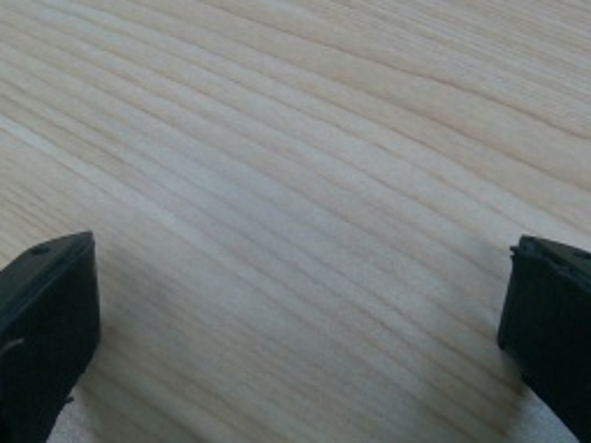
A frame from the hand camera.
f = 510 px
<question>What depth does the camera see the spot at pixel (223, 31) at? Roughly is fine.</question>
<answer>0.15 m.</answer>
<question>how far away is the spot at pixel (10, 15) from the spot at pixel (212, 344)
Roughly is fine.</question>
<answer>0.12 m.</answer>
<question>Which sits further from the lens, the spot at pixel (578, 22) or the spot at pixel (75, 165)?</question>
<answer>The spot at pixel (578, 22).</answer>
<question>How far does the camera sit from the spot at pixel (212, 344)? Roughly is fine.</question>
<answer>0.11 m.</answer>
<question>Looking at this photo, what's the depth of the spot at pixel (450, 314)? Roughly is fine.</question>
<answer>0.11 m.</answer>
